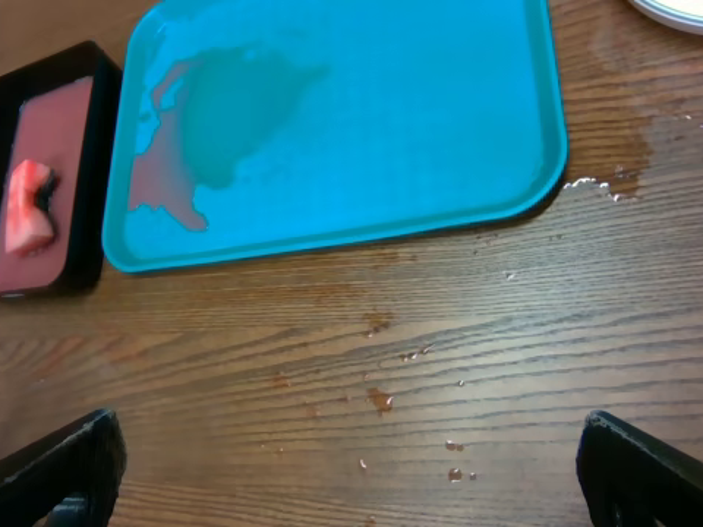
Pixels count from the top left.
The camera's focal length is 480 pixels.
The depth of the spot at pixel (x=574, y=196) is 30.9 centimeters.
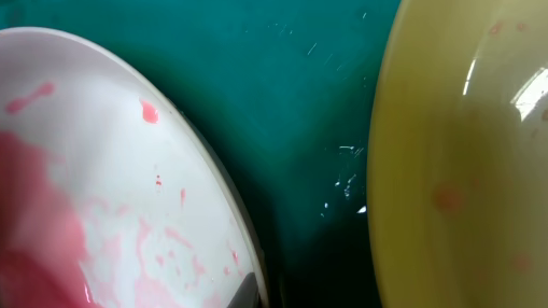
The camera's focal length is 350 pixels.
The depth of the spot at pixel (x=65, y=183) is 12.8 centimeters.
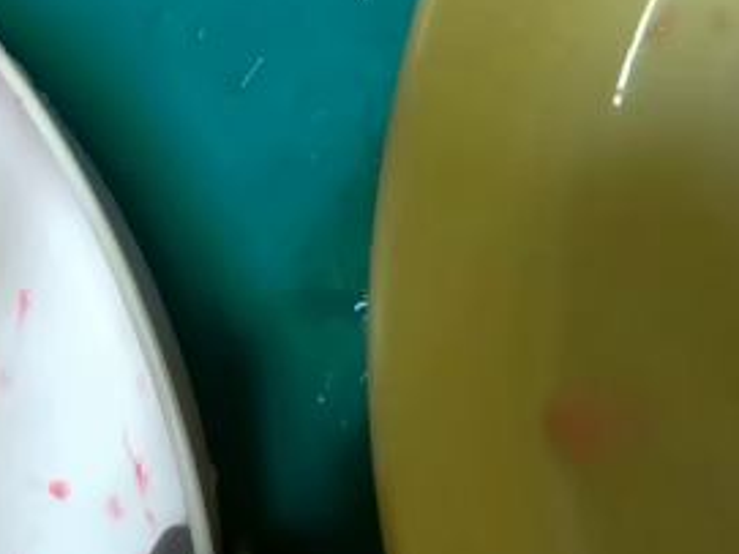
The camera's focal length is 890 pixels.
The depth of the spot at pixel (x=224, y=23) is 10.0 centimeters.
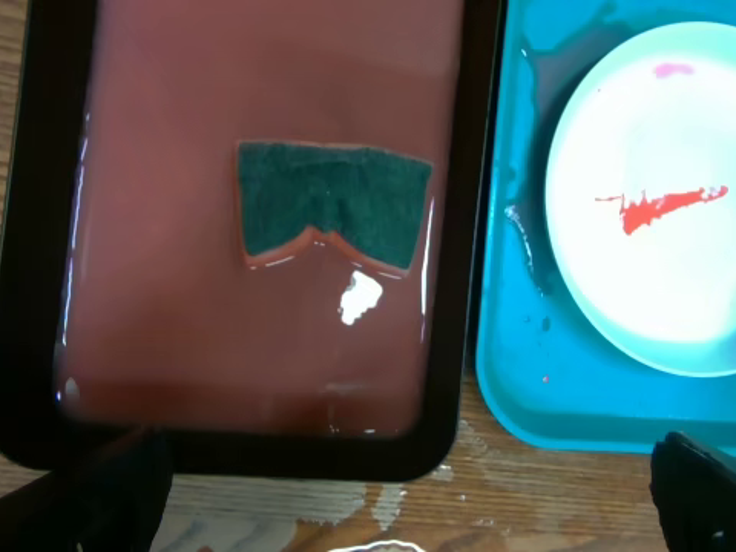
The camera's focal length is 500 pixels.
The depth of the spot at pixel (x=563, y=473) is 26.4 centimeters.
